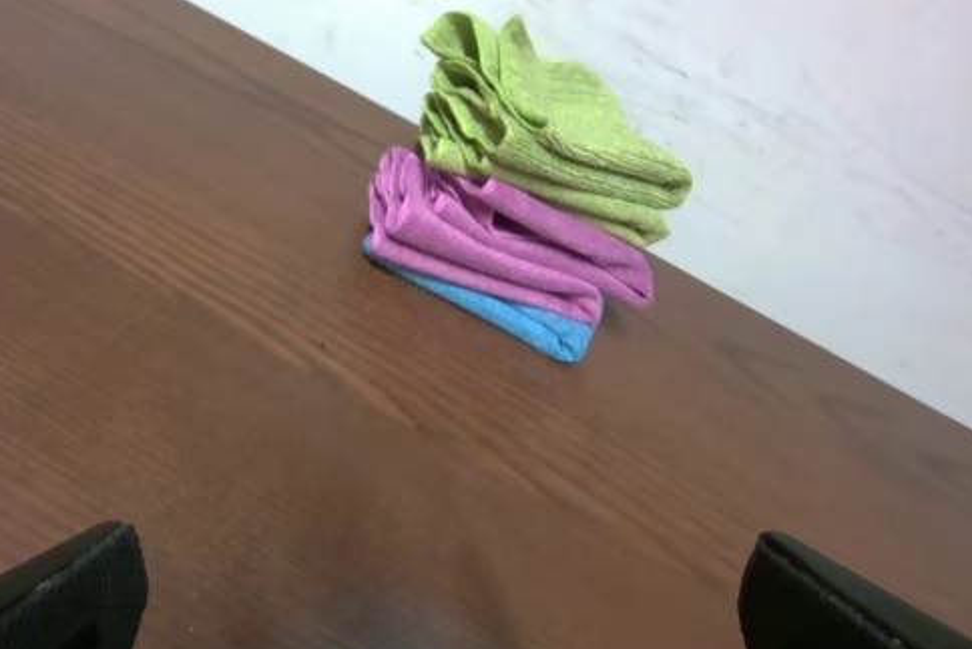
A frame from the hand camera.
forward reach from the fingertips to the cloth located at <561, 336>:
299 millimetres
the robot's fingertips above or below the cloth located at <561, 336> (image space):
below
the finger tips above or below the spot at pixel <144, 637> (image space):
above
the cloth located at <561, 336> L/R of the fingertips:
right
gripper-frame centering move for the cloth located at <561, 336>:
right: 77 millimetres and down: 114 millimetres
